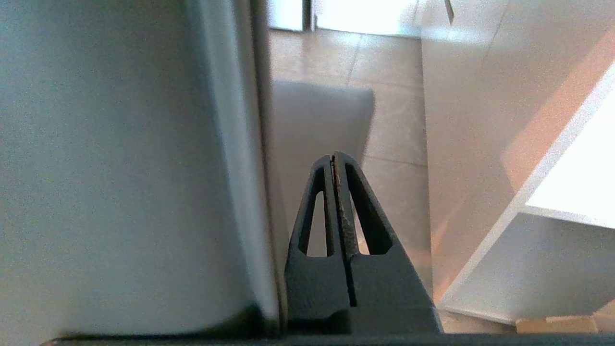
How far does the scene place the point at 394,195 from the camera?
3.365 ft

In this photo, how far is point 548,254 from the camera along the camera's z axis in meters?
0.482

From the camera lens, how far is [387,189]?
1.042m

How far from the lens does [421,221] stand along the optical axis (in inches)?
37.54
